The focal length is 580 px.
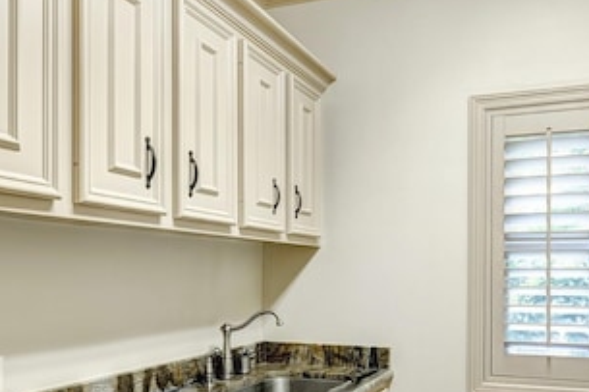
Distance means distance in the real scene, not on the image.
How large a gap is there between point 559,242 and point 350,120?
1.12 m

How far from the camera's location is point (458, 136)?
258cm

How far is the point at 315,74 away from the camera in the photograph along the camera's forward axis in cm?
272

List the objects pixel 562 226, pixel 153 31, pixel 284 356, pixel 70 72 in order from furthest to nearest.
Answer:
1. pixel 284 356
2. pixel 562 226
3. pixel 153 31
4. pixel 70 72

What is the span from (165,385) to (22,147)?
1123 mm

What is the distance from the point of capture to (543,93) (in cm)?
241

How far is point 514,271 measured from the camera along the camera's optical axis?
2382 mm

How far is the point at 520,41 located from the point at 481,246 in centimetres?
90

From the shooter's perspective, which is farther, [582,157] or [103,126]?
[582,157]

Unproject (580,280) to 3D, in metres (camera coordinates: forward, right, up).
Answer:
(2.26, 1.19, -0.35)

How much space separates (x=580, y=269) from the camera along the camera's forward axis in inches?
88.9

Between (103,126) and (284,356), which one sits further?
(284,356)

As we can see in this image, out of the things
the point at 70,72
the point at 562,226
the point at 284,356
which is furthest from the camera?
the point at 284,356

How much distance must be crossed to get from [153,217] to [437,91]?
152 cm

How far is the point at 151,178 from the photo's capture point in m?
1.69

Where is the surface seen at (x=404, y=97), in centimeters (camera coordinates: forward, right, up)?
(272, 52, 45)

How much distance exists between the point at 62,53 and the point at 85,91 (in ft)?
0.30

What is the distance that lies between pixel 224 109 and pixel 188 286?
749 millimetres

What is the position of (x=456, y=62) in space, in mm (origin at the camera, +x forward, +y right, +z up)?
(2636, 741, 590)

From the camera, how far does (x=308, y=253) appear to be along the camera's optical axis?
2807mm

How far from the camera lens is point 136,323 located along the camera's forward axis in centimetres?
208

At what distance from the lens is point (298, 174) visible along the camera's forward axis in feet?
8.35

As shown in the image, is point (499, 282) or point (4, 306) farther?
point (499, 282)
